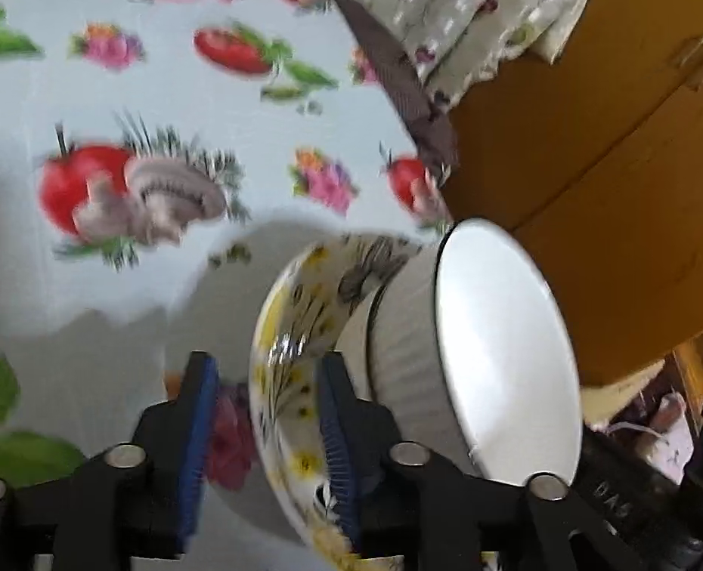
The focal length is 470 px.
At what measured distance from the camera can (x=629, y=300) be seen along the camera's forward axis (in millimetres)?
816

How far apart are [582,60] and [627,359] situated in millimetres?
602

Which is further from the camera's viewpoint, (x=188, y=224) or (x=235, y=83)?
(x=235, y=83)

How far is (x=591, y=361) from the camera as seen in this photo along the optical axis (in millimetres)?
894

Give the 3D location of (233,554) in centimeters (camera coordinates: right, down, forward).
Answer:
(-4.2, 11.1, 16.3)

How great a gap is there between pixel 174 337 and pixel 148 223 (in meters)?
0.061

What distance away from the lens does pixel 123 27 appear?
268 mm

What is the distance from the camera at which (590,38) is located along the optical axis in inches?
30.07

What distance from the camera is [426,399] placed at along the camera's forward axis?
5.26 inches

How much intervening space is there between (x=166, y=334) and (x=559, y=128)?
2.988 ft

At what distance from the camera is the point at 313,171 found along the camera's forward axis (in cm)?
30.4

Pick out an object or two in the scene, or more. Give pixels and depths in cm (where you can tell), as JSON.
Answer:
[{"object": "fruit-print tablecloth", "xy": [23, 271], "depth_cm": 16.1}, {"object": "white ribbed bowl", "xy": [492, 339]}, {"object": "yellow-flowered bowl", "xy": [303, 286]}]

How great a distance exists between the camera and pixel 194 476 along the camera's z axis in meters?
0.074

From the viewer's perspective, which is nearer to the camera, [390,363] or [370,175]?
[390,363]

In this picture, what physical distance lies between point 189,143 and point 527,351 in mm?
213

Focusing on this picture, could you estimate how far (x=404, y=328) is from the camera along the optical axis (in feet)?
0.482

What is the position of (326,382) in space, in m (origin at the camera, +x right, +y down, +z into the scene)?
(-0.005, 0.023, 0.107)

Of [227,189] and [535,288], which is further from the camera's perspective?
[227,189]
